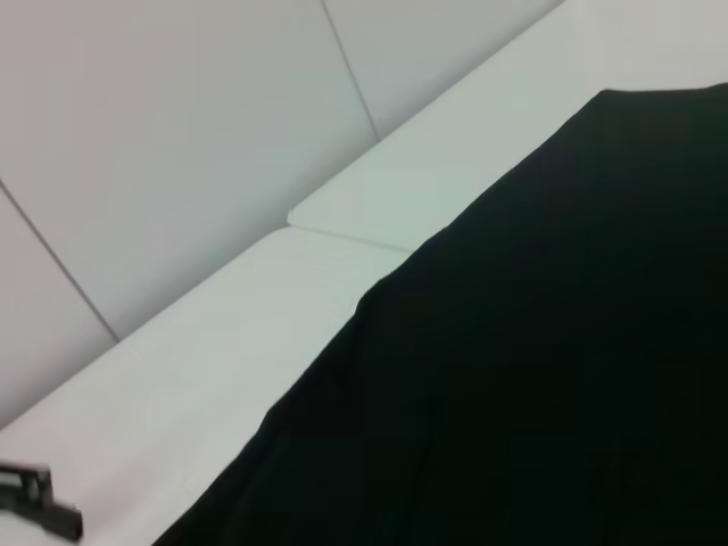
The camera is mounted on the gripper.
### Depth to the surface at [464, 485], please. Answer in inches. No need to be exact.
I'd say 14 inches.

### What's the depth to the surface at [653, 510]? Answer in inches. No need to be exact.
The surface at [653, 510] sits about 12 inches away.

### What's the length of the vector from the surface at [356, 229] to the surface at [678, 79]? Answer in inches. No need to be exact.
My estimate is 13 inches.

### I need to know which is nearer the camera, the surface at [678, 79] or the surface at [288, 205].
That's the surface at [678, 79].

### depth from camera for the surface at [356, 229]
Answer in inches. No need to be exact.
Maybe 27 inches.

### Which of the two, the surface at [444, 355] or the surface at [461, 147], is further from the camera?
The more distant is the surface at [461, 147].

